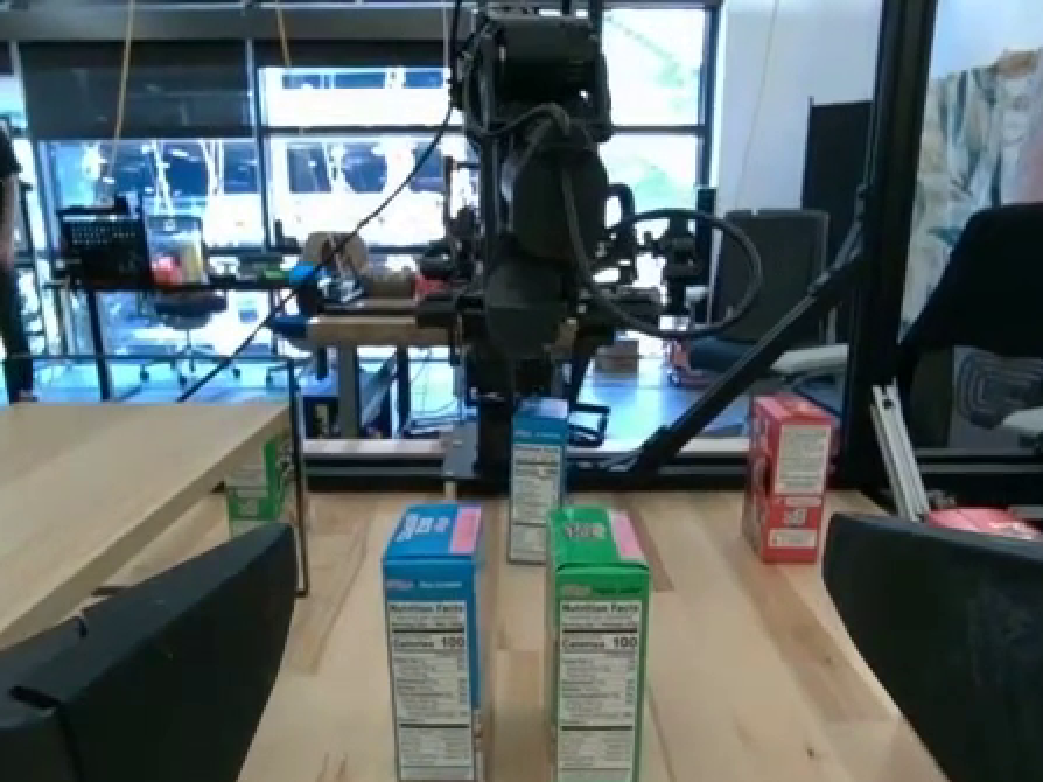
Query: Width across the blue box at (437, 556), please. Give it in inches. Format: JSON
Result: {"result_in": 1.8}
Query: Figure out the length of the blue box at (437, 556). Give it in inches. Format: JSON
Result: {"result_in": 5.5}
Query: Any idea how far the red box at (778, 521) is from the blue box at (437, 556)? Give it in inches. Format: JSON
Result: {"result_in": 14.7}
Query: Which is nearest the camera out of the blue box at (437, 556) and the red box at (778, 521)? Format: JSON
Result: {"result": "blue box"}
